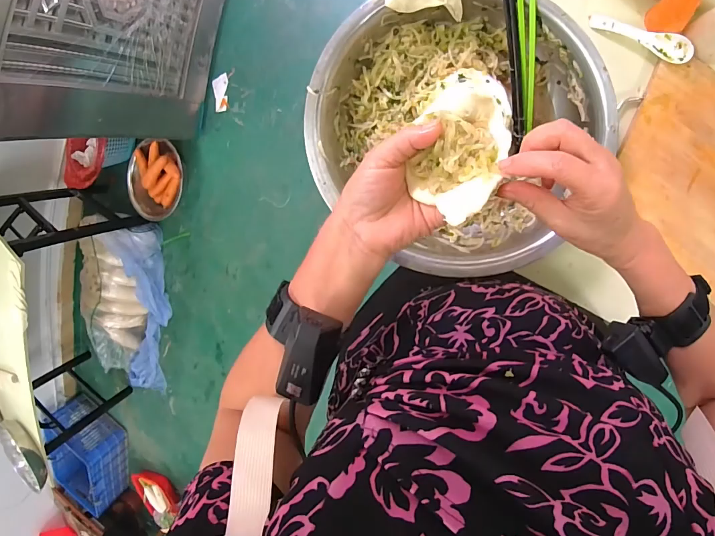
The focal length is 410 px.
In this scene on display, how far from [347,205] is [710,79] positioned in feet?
1.63

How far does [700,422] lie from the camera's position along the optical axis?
0.20 meters

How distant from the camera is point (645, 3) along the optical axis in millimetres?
361

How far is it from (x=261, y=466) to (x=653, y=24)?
61.1 cm

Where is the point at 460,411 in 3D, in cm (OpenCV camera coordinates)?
(5.1, 7.4, 19.8)

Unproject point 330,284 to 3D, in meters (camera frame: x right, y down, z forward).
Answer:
(-0.020, 0.012, 0.308)

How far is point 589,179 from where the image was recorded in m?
0.21

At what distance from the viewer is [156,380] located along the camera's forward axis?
67.68 inches

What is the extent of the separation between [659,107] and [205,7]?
1378mm

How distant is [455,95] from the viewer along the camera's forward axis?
275mm

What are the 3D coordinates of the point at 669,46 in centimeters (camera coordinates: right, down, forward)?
(37.4, -27.8, 34.6)

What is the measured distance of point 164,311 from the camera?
5.094ft

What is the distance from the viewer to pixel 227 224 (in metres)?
1.42

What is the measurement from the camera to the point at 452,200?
0.26 meters

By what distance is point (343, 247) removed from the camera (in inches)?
11.84

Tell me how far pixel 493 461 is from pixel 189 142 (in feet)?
4.86

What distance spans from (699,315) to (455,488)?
0.24 metres
